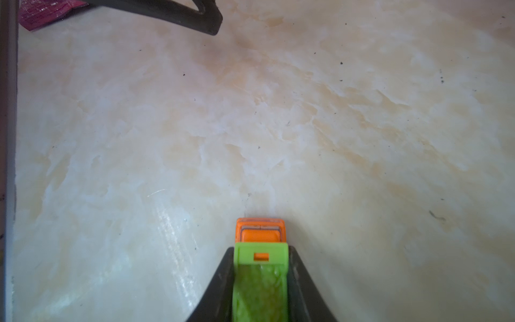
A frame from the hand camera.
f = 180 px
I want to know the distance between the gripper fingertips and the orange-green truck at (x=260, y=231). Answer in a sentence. From the end effector fingertips to the orange-green truck at (x=260, y=231) it is 0.5 inches.
